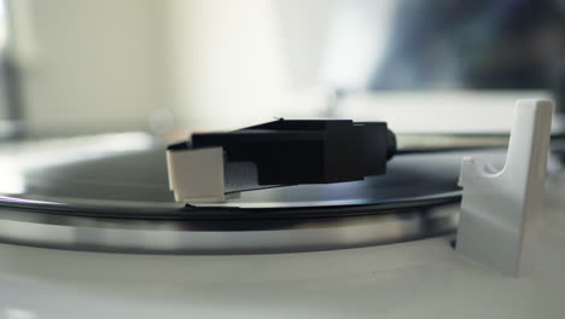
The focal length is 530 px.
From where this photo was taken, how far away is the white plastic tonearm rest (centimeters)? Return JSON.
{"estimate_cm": 11.6}
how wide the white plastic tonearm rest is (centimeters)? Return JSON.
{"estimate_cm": 1.9}
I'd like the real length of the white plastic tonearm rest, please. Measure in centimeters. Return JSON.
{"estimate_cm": 3.8}
